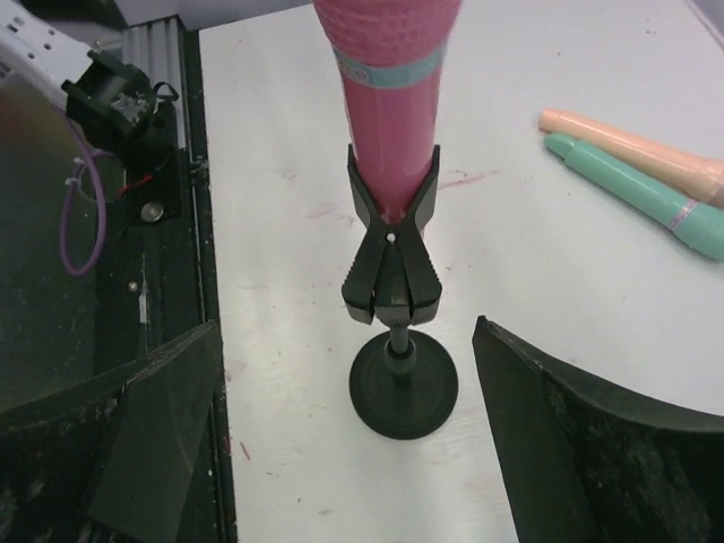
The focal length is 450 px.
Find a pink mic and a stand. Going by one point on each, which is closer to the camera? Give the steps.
Pink mic: at (388, 42), depth ≈ 11.9 cm
Stand: at (423, 376), depth ≈ 44.4 cm
Depths: 11.9 < 44.4
Answer: pink mic
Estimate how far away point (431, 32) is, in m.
0.120
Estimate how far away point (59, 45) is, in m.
0.462
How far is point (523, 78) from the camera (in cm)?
59.9
